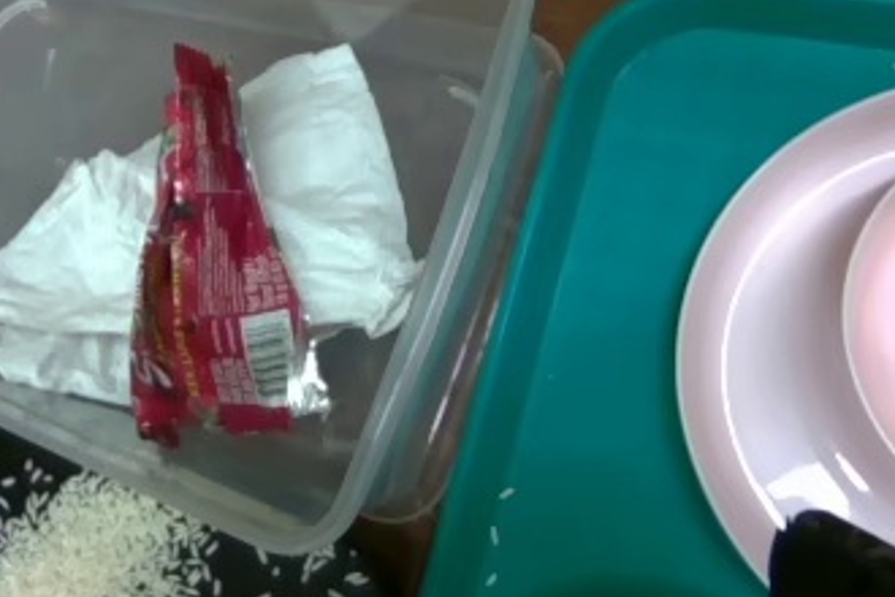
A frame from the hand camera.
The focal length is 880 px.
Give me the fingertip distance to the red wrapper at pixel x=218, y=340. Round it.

0.21 m

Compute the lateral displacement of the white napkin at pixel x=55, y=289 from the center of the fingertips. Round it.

Left: 0.11 m

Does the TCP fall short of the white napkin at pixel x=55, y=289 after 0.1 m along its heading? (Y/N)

Y

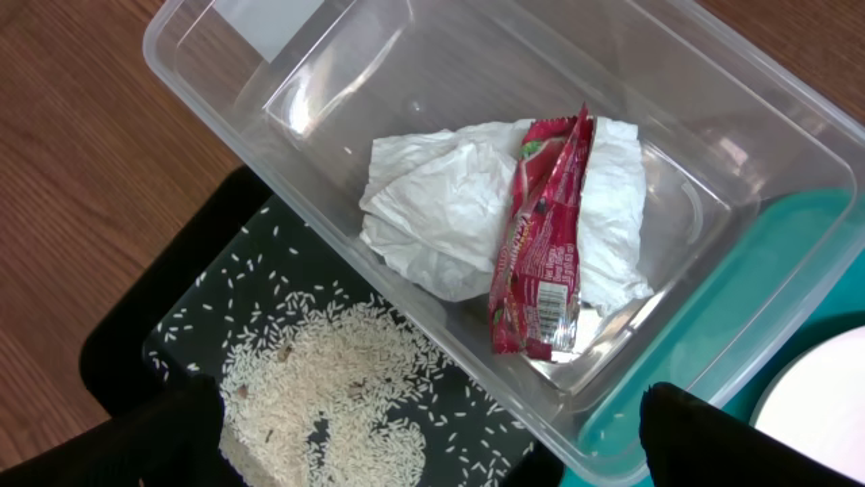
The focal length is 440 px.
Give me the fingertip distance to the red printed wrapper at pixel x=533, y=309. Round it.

0.15 m

